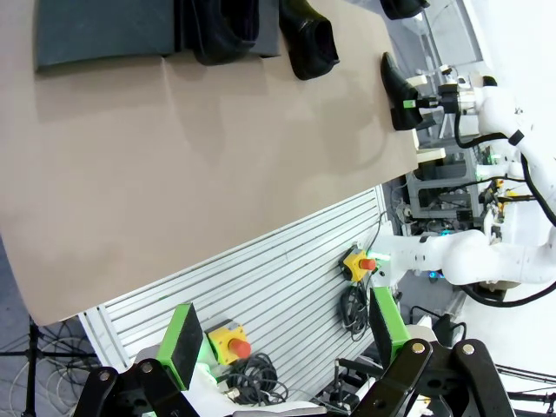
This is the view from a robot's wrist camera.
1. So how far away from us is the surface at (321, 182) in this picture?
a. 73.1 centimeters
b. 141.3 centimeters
a.
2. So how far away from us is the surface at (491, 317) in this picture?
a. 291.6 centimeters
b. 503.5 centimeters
a.
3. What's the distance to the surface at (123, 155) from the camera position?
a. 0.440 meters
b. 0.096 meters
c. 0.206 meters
a.
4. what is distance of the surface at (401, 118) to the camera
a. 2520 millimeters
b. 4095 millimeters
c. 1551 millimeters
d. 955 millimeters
d.
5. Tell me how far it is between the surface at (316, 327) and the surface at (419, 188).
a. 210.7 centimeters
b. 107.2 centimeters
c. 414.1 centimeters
a.
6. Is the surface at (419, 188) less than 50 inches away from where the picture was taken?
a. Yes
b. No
b.
